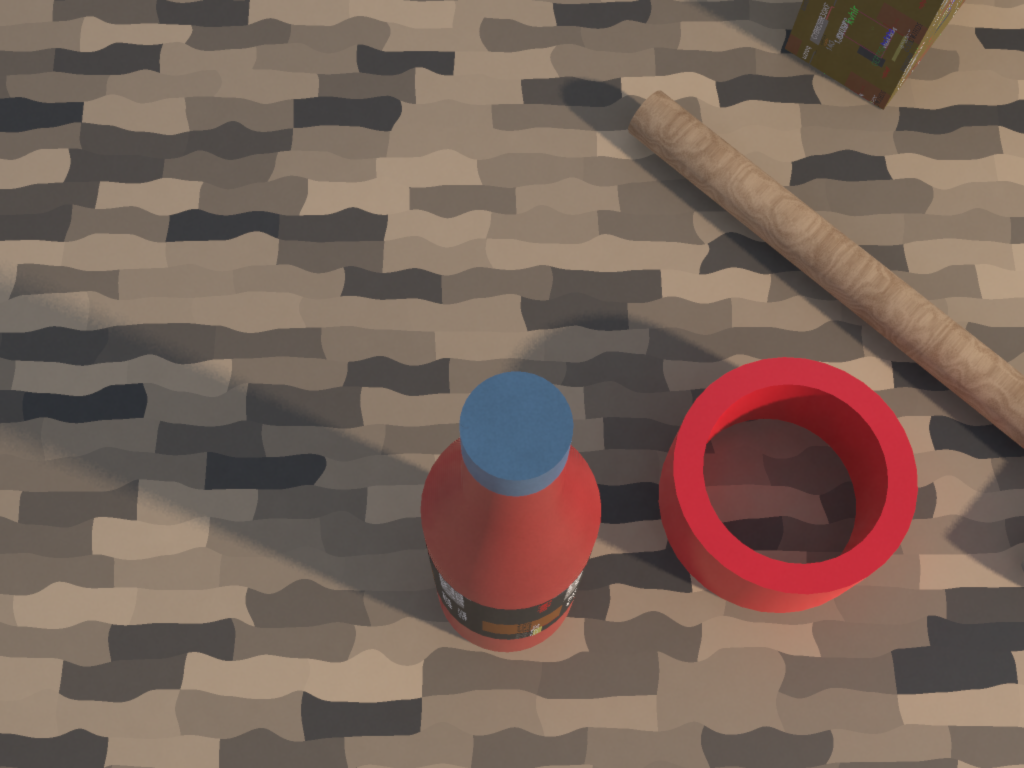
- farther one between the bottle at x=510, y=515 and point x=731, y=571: Point x=731, y=571.
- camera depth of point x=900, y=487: 0.52 metres.
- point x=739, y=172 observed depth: 0.59 metres.
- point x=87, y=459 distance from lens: 0.57 metres.
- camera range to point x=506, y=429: 0.33 metres.
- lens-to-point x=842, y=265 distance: 0.58 metres.
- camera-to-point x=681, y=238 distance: 0.61 metres.
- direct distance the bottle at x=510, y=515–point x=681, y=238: 0.28 metres.
